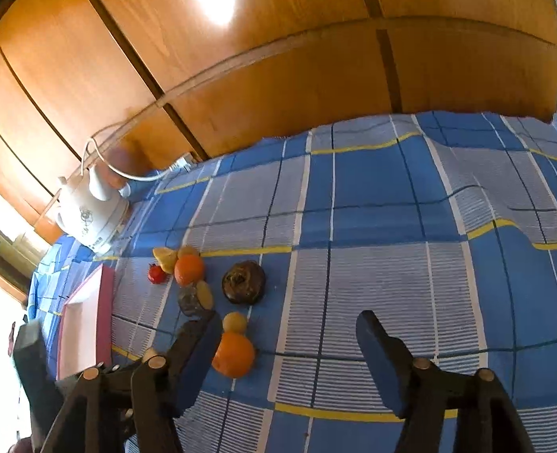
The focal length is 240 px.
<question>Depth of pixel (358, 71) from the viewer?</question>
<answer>30.5 cm</answer>
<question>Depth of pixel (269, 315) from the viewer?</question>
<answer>21.8 cm</answer>
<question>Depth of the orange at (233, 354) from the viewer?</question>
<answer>17.2 cm</answer>
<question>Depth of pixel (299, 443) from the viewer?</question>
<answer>13.2 cm</answer>
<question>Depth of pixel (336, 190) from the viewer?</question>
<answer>27.9 cm</answer>
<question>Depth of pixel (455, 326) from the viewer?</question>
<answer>14.2 cm</answer>
